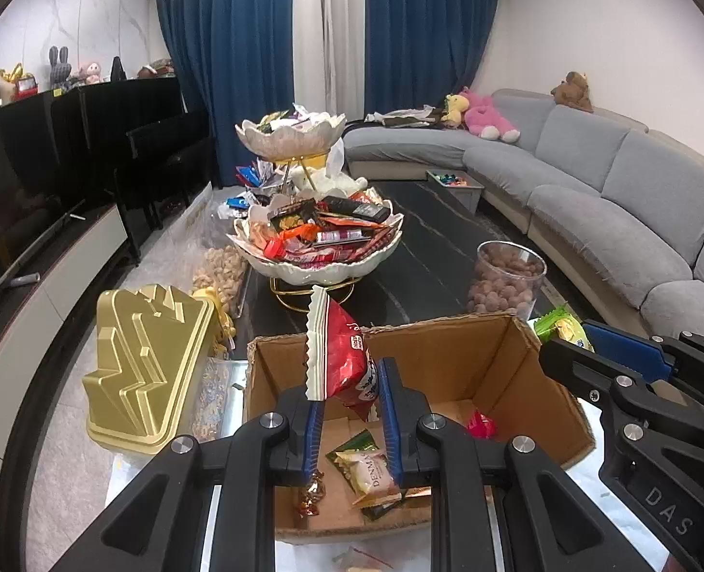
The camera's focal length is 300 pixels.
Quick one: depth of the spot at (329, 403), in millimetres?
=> ~288 mm.
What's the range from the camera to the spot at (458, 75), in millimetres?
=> ~2013 mm.
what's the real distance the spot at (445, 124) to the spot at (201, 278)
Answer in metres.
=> ~2.183 m.
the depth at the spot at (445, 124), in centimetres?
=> ~198.7 cm.
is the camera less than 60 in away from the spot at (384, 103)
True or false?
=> False.
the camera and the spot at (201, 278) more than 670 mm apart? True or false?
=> False.
